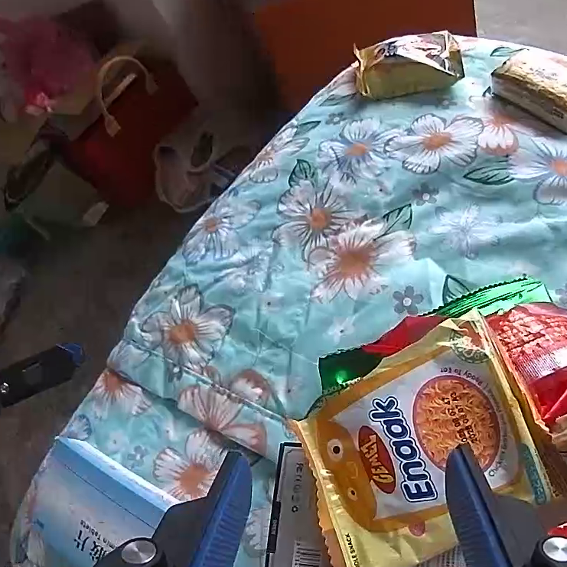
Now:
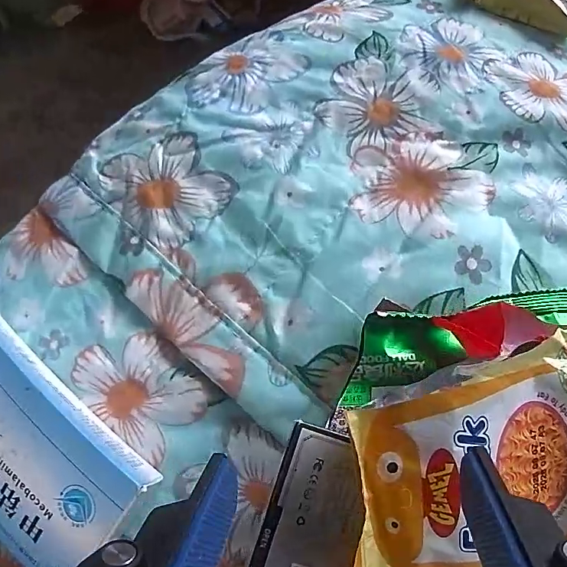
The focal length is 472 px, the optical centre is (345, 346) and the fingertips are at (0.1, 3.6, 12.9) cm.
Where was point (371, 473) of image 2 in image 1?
[326, 458]
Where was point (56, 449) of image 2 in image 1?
[142, 519]
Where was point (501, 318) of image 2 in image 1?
[407, 327]
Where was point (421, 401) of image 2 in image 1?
[340, 398]
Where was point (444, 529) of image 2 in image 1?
[388, 486]
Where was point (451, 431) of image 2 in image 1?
[366, 412]
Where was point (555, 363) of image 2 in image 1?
[448, 343]
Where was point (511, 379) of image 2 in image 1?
[410, 365]
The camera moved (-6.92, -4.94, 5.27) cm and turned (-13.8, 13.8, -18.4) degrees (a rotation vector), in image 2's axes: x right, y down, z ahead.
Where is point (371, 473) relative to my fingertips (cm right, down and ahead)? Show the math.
In image 1: (326, 458)
Lens distortion: small
With the camera's turn undone = (326, 458) rotated by (13.8, -13.8, 18.4) degrees = (195, 316)
Shift in x = 195 − 371 = -176 px
Pixels from centre = 195 − 345 = -150 px
Depth = (focal length × move right − pixels from centre × move ahead) / shift = (472 × (-6.92) − (-150) × 5.27) / (-176) = (-3266.24 − (-790.5)) / (-176) = -2475.74 / (-176) = 14.1 cm
Right of the camera = (x − centre x) × depth / focal length = (371 − 345) × 14.1 / 472 = 0.8 cm
Down from the camera = (y − centre y) × depth / focal length = (473 − 346) × 14.1 / 472 = 3.8 cm
From the fingertips = (right, down, depth) − fingertips = (0.8, 3.8, 14.1) − (0.1, 3.6, 12.9) = (0.7, 0.2, 1.2) cm
Between the fingers? maybe
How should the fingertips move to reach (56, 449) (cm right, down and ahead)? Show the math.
In image 1: (142, 519)
Lens distortion: significant, but it mostly cancels in the depth
With the camera's turn undone = (142, 519) rotated by (13.8, -13.8, 18.4) degrees = (-30, 318)
Shift in y = 318 − 449 = -131 px
Pixels from centre = 318 − 346 = -28 px
Depth = (focal length × move down − pixels from centre × move ahead) / shift = (472 × (-4.94) − (-28) × 5.27) / (-131) = (-2331.68 − (-147.56)) / (-131) = -2184.12 / (-131) = 16.7 cm
Right of the camera ≈ -12.1 cm
Down from the camera ≈ 4.3 cm
From the fingertips = (right, down, depth) − fingertips = (-12.1, 4.3, 16.7) − (0.1, 3.6, 12.9) = (-12.2, 0.7, 3.8) cm
Between the fingers? no
